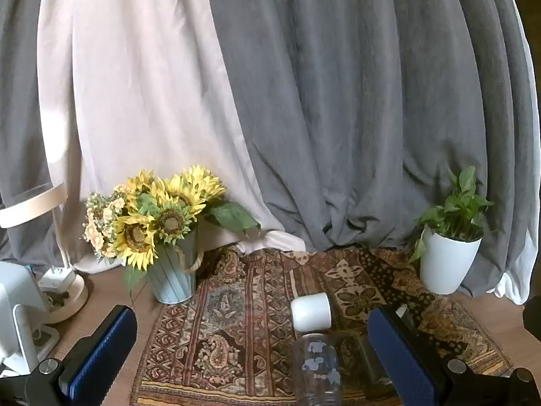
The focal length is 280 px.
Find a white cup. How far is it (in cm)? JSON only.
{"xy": [310, 312], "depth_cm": 45.9}
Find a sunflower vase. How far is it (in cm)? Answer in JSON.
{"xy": [171, 268], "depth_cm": 52.6}
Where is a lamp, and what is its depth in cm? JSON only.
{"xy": [34, 206], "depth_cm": 41.2}
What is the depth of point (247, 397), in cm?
36.6
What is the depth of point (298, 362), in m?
0.36
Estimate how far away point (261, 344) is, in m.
0.47
